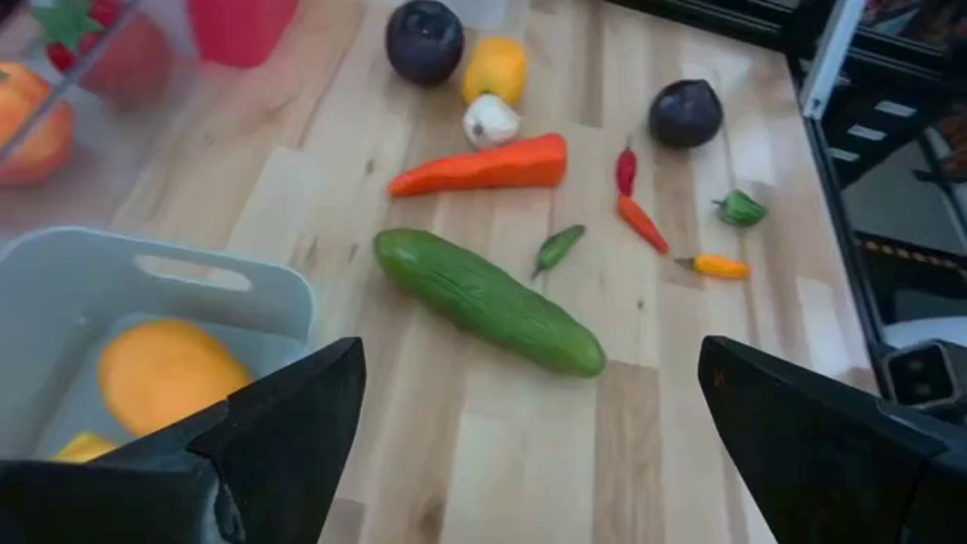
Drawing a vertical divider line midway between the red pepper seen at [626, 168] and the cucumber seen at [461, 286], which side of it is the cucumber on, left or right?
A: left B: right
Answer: A
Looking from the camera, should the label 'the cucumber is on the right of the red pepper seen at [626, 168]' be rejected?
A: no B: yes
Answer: B
